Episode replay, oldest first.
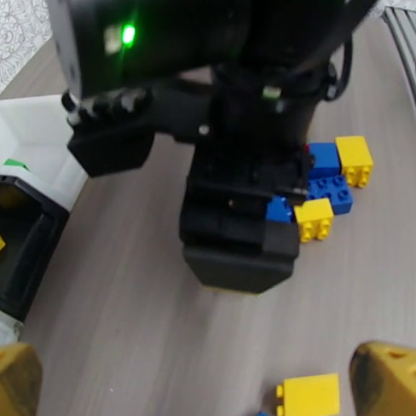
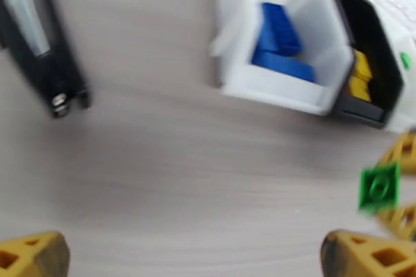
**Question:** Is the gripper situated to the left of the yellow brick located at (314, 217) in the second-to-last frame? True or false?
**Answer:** true

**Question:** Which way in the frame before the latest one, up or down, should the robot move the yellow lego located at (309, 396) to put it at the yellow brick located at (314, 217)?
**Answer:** up

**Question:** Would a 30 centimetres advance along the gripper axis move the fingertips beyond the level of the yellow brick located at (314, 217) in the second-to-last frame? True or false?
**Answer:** true

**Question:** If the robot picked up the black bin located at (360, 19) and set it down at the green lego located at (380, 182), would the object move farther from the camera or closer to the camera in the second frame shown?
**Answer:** closer

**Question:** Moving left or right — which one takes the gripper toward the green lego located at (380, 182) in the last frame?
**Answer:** right

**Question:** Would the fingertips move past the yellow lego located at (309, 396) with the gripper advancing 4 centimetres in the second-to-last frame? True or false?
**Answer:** false

